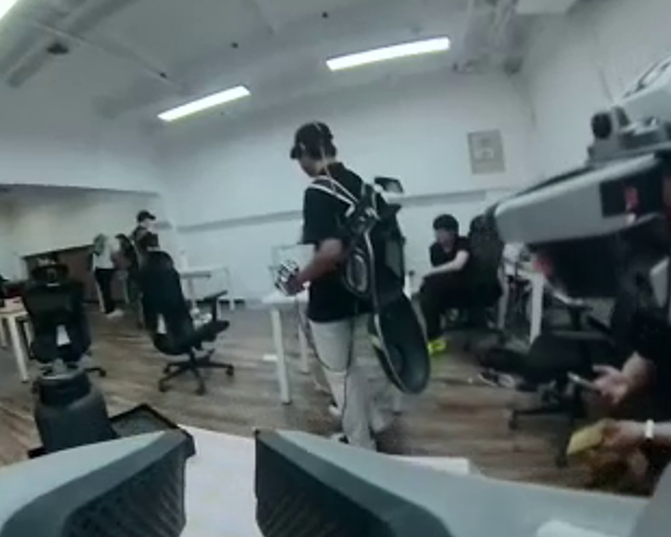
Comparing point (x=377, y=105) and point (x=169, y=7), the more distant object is point (x=377, y=105).
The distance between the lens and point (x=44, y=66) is 2.20 metres.
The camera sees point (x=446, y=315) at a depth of 3.50 metres.
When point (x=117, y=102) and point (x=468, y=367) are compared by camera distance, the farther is point (x=117, y=102).
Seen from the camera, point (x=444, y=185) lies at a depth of 4.65 metres.
